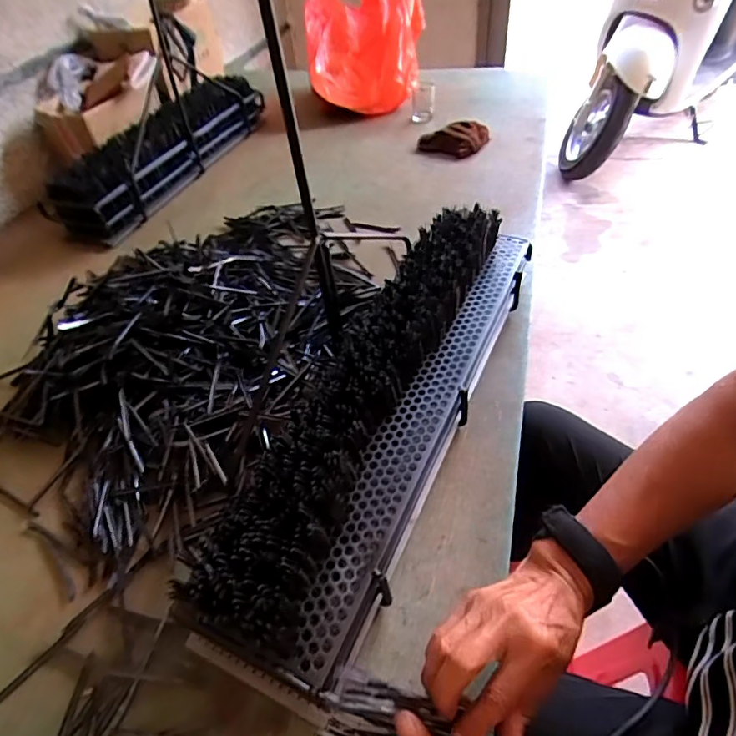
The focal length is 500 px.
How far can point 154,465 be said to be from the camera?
1.827ft

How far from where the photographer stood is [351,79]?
1156mm

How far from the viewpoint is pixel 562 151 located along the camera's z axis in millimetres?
1951

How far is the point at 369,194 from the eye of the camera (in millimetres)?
940

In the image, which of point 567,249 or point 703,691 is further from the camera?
point 567,249

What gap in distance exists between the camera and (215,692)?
0.417 metres

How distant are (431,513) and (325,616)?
0.527ft

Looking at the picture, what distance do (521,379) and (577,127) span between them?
1675 millimetres

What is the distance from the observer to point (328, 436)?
444mm

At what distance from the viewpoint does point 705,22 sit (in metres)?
1.811

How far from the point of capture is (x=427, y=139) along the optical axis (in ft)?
3.410

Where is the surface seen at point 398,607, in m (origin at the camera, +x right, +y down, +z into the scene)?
(0.027, 0.214, 0.446)

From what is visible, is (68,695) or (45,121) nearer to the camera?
(68,695)

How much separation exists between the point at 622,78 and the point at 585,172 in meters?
0.320

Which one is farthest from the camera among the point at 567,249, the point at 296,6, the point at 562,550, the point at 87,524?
the point at 296,6

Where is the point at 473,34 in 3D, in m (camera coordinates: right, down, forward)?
(0.362, -1.142, 1.707)

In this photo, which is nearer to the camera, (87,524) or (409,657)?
(409,657)

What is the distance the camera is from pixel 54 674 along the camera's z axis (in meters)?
0.438

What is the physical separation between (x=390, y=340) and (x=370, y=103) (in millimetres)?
890

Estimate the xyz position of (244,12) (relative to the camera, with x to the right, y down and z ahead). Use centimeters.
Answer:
(-36.4, -104.6, 146.5)

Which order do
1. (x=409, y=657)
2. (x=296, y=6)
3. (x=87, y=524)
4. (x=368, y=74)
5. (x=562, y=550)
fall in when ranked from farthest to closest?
(x=296, y=6) > (x=368, y=74) > (x=87, y=524) > (x=409, y=657) > (x=562, y=550)

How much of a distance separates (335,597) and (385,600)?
0.061 m

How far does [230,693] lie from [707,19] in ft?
8.189
